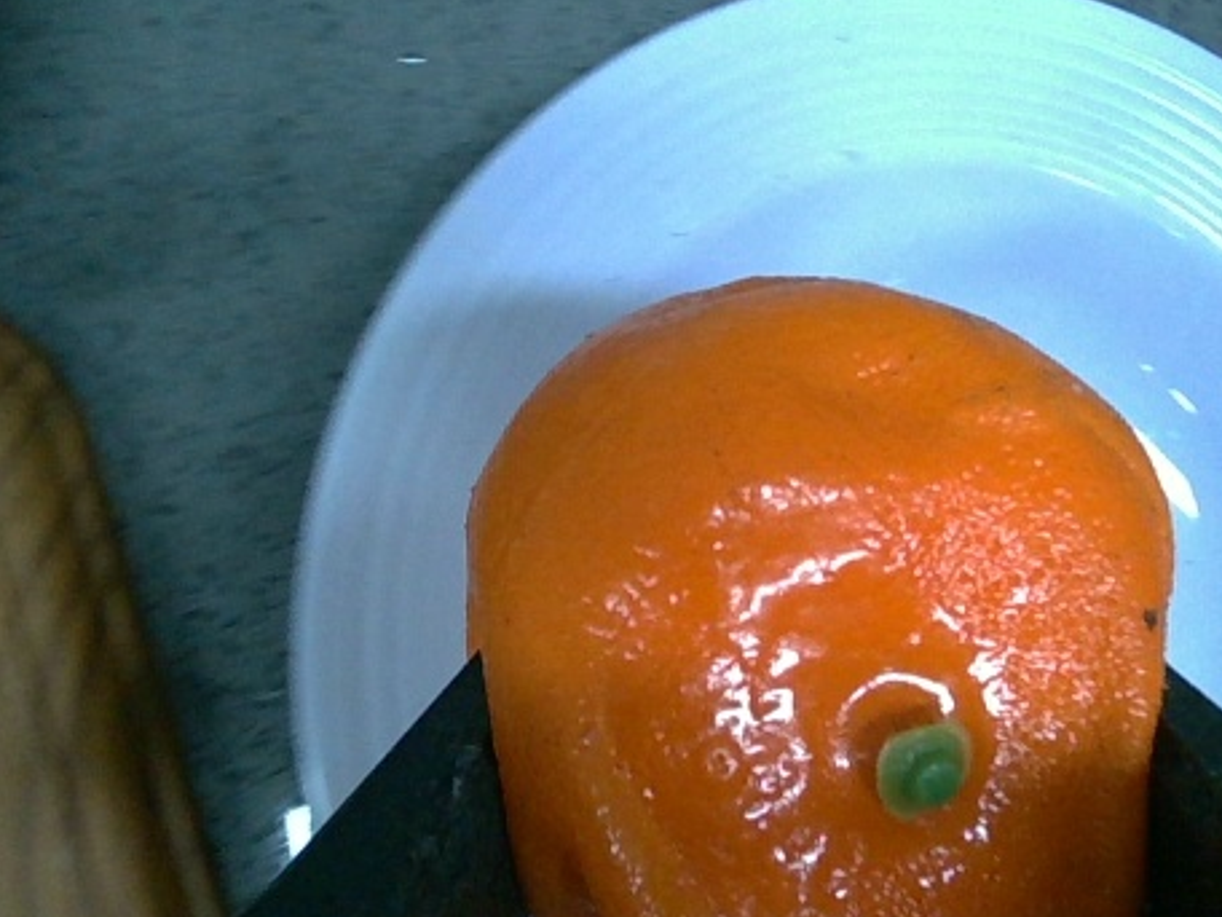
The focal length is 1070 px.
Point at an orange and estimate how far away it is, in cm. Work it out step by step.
Location: (810, 534)
Edge pixels: (489, 687), (1161, 687)
Span in pixels = 1161 - 489 = 672 px
True span ≈ 5.2 cm
Depth = focal length × true span / span in pixels = 1070 × 5.2 / 672 = 8.3 cm
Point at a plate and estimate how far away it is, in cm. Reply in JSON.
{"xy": [1008, 151], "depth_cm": 18.6}
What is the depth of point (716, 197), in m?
0.172
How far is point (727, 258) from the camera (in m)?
0.174
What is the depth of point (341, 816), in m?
0.074
